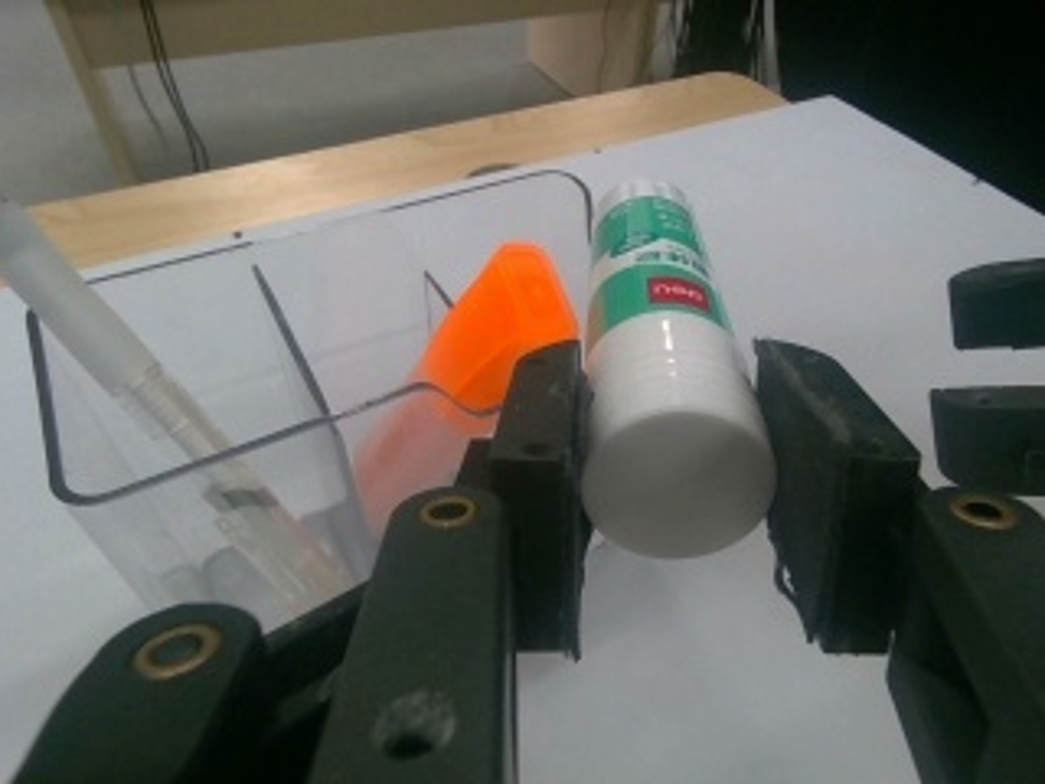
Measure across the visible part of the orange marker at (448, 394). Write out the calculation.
True size ≈ 6.1 cm
Edge pixels: (362, 495), (554, 272)
Size in the image = √((554 - 362)² + (495 - 272)²) = 294 px
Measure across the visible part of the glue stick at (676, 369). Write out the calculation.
True size ≈ 2.2 cm
Edge pixels: (586, 369), (742, 369)
Size in the image = 742 - 586 = 156 px
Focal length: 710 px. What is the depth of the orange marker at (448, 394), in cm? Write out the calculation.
Distance = focal length × true size / size in the image = 710 × 6.1 / 294 = 14.7 cm
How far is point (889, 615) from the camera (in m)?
0.078
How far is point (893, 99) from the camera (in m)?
1.145
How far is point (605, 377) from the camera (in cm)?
9.8
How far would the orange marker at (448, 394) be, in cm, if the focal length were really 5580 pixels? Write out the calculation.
Distance = focal length × true size / size in the image = 5580 × 6.1 / 294 = 115.8 cm
